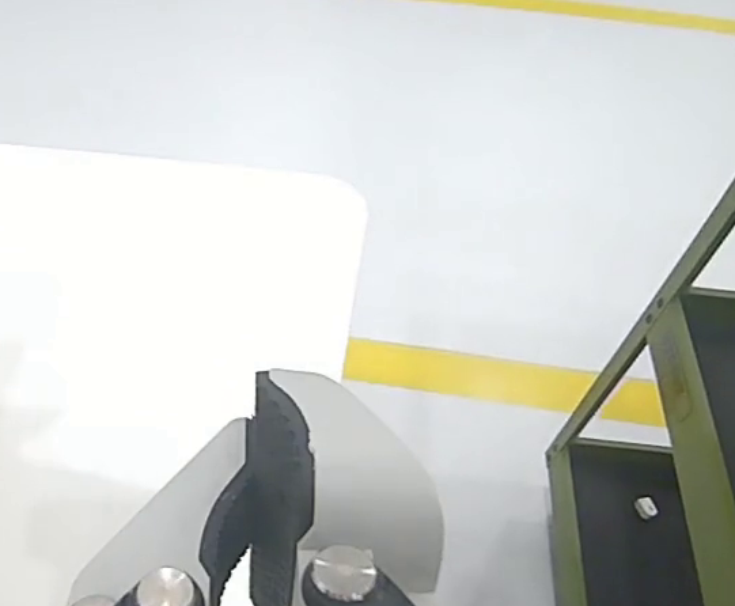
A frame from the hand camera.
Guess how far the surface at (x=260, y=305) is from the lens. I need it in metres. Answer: ~0.498 m
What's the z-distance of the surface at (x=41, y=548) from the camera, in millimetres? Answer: ~356 mm
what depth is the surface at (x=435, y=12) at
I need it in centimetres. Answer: ~209.5 cm
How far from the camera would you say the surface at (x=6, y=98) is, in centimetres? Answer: ~171.6 cm
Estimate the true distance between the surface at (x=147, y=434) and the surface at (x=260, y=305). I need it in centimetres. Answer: ~13.4 cm
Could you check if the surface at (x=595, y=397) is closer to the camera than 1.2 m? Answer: yep
